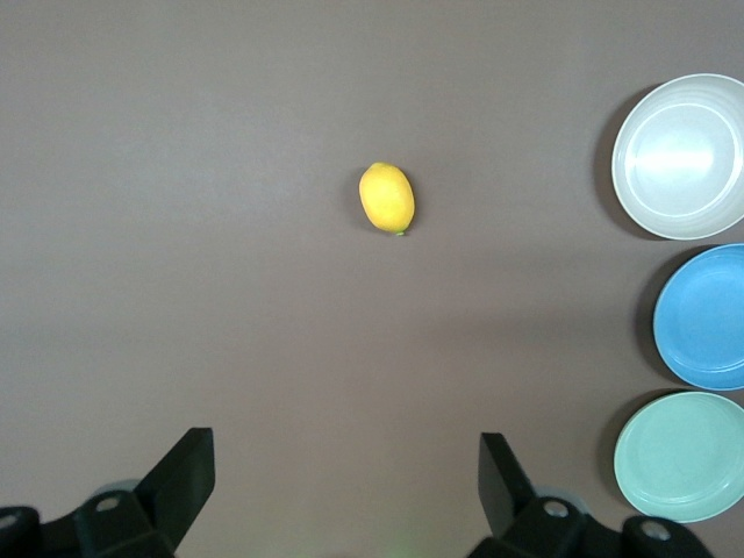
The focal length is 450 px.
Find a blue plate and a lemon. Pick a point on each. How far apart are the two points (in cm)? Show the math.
Blue plate: at (699, 316), depth: about 59.9 cm
Lemon: at (386, 192), depth: about 52.7 cm
Gap across the image: about 44.8 cm
Depth gap = 59.9 - 52.7 = 7.2 cm
Straight-line distance = sqrt(gap across the image^2 + depth gap^2) = sqrt(44.8^2 + 7.2^2) = 45.4 cm
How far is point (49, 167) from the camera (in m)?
0.593
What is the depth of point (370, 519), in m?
0.672
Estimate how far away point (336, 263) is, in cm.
60.6
